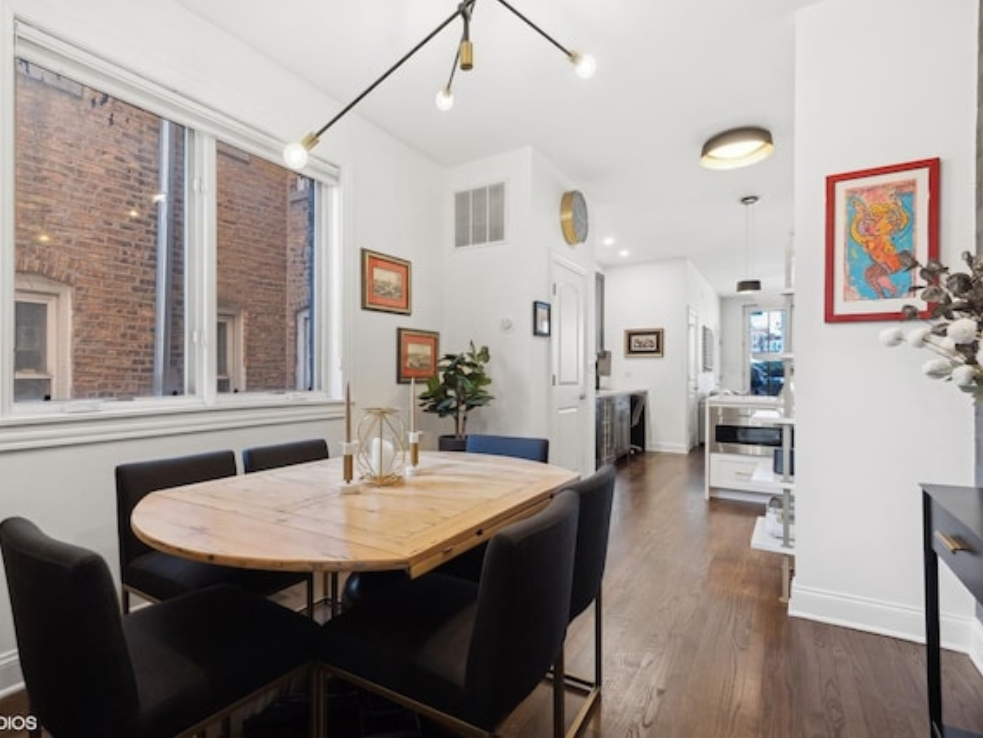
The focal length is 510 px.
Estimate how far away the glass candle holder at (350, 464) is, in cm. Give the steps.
Edges: (349, 442), (350, 487)
Physical span ≈ 15.2 cm
Span in pixels = √((350 − 349)² + (487 − 442)²) = 45 px
Depth = focal length × physical span / span in pixels = 510 × 15.2 / 45 = 172.3 cm
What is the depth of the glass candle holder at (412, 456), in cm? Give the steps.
Edges: (415, 430), (411, 475)
Physical span ≈ 17.6 cm
Span in pixels = √((415 − 411)² + (475 − 430)²) = 45 px
Depth = focal length × physical span / span in pixels = 510 × 17.6 / 45 = 199.5 cm
